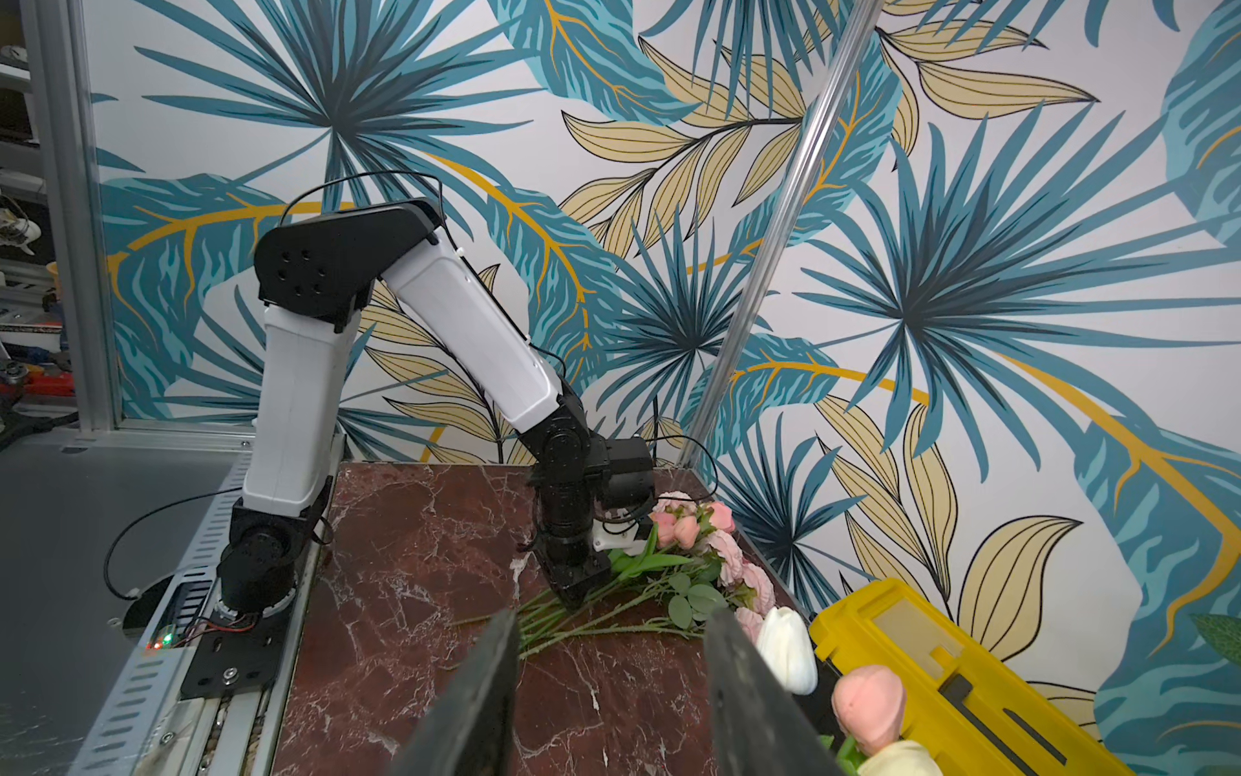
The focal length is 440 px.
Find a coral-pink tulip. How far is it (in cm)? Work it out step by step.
Location: (868, 696)
Edges: (841, 727), (902, 686)
Span in the image = sqrt((902 - 841)**2 + (727 - 686)**2) = 73 px
Real span ~ 4.0 cm
Distance from the camera = focal length * real span / span in the image = 440 * 4.0 / 73 = 24.1 cm
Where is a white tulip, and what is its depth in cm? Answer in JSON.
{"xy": [786, 650], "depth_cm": 25.6}
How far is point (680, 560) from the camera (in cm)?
63.1
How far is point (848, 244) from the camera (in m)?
0.762
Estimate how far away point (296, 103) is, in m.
0.553
